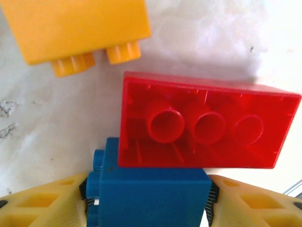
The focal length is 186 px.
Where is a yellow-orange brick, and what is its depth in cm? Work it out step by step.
Pixel: (76, 28)
Endpoints: (15, 38), (142, 38)
Span in pixels = 142 - 15 = 127 px
Real span ≈ 3.0 cm
Distance = focal length × real span / span in pixels = 186 × 3.0 / 127 = 4.4 cm
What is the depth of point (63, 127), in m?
0.084
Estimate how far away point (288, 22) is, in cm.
8.1
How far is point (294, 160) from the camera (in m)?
0.108
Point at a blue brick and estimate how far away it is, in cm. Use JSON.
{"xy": [151, 182], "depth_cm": 6.1}
